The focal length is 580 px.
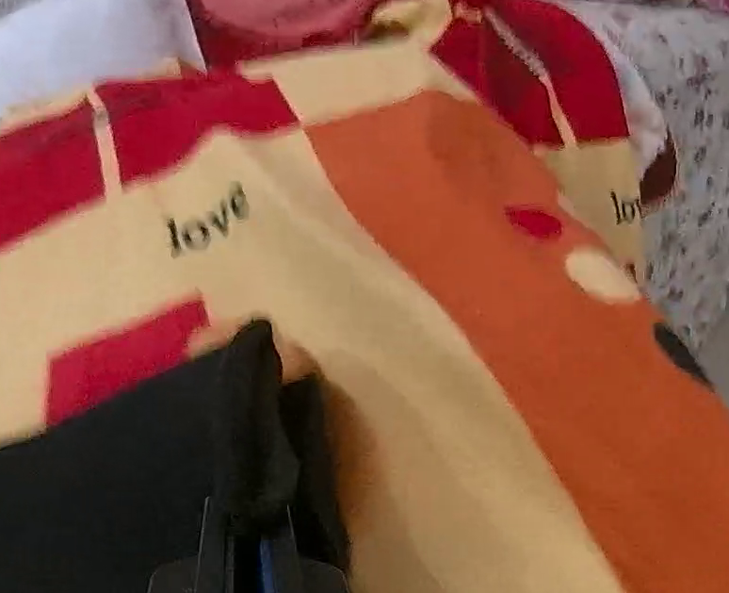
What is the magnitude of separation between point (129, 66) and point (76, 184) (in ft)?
1.849

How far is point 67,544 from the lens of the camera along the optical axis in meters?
0.157

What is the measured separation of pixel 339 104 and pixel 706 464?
0.921ft

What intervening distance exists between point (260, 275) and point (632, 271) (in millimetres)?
351

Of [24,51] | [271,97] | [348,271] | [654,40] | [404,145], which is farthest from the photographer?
[24,51]

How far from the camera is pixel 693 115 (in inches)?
22.27

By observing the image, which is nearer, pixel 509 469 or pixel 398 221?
pixel 509 469

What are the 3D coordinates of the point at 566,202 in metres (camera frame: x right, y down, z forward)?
(0.109, -0.051, 0.295)

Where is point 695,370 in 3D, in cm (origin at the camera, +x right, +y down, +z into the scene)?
(12.2, 2.2, 18.6)

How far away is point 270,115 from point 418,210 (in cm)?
13.7

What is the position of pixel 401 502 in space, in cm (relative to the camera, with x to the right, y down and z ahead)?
(1.3, 6.1, 16.6)

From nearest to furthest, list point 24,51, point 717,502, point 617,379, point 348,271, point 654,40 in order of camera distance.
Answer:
point 717,502 < point 617,379 < point 348,271 < point 654,40 < point 24,51

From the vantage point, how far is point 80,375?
247 mm

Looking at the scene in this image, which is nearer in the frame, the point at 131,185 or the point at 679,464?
the point at 679,464

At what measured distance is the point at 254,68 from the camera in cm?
40.1

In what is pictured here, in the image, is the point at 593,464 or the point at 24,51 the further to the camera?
the point at 24,51

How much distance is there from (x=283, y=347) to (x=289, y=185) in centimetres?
9.6

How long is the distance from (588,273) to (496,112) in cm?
28.6

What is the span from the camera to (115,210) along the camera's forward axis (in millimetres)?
318

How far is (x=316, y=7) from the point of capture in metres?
0.796

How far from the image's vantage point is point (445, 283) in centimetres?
22.2

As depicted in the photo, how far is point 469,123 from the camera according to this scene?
0.330 metres

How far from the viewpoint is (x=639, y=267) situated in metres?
0.472
